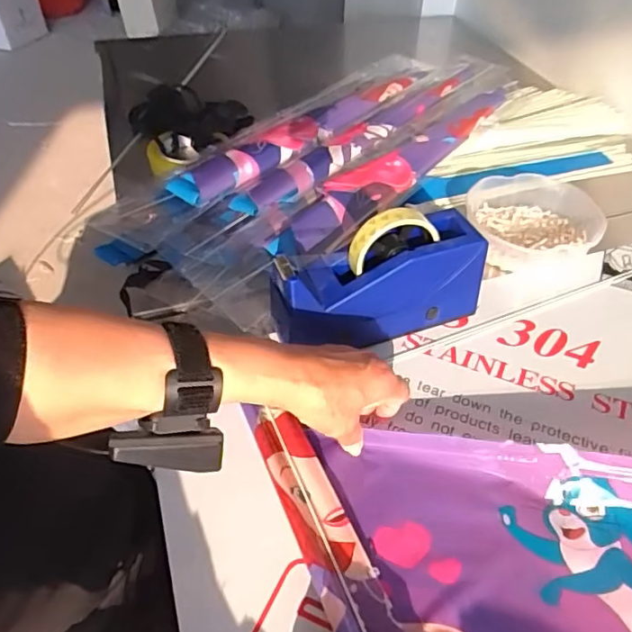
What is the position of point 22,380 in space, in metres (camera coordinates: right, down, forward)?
(-0.147, 0.033, 0.283)

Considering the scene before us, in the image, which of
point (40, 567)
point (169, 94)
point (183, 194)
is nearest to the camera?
point (40, 567)

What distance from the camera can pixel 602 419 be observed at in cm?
46.9

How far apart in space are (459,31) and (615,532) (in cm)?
108.8

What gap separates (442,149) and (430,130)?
0.03 metres

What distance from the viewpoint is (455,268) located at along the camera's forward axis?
503 millimetres

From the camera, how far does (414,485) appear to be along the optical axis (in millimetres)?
428

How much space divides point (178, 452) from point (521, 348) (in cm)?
34.4

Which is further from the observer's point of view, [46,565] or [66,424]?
[46,565]

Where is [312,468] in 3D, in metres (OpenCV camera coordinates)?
(-0.001, 0.121, 0.427)

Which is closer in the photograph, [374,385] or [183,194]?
[374,385]

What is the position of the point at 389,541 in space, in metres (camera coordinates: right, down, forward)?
(0.056, 0.168, 0.397)

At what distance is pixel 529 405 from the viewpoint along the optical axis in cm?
47.9

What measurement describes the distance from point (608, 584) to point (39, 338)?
0.40 m

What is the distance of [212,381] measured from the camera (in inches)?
13.41

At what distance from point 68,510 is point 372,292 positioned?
0.30 metres

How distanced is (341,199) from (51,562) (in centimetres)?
44.4

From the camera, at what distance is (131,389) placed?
31.5cm

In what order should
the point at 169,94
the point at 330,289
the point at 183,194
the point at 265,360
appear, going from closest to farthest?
the point at 265,360 < the point at 330,289 < the point at 183,194 < the point at 169,94

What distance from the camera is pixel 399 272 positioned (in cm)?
48.5

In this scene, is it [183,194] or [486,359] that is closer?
[486,359]

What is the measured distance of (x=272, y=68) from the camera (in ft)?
3.51

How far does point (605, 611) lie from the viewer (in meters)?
0.35
